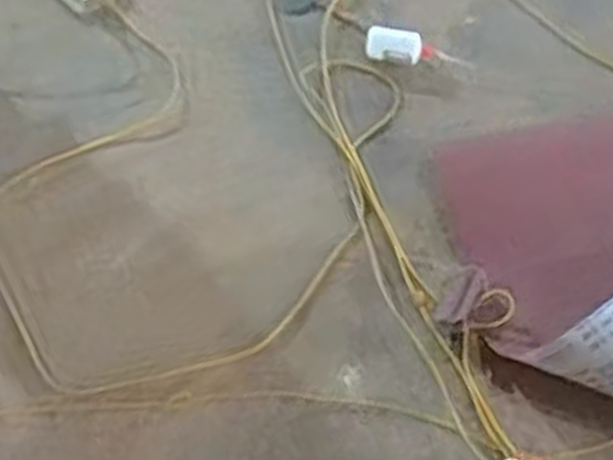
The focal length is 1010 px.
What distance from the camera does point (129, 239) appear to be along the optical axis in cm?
164.4

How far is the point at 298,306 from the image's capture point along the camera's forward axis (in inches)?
60.80

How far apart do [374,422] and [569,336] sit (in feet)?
1.000

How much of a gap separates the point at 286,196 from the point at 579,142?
0.518 metres

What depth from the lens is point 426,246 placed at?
1638 millimetres

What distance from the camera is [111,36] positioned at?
1.868m

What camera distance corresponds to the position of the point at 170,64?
1816 millimetres

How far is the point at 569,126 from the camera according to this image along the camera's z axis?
1737mm

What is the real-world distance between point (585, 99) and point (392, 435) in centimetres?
71.0

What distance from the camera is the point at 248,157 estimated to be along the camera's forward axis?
1.683 m

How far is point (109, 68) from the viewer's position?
1830 mm

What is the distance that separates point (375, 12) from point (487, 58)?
0.739 ft

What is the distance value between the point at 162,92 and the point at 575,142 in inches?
27.81

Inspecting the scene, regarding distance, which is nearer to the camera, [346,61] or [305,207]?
[305,207]

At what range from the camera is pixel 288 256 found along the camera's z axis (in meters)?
1.598

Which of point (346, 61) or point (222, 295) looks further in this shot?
point (346, 61)

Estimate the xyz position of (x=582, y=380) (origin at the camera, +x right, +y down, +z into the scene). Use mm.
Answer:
(386, 209, 1373)

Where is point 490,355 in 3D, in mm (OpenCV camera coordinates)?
(271, 185, 1459)

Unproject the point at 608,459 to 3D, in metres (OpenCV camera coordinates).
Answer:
(0.426, 0.323, 1.374)

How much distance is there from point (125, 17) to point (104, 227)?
42.8 centimetres
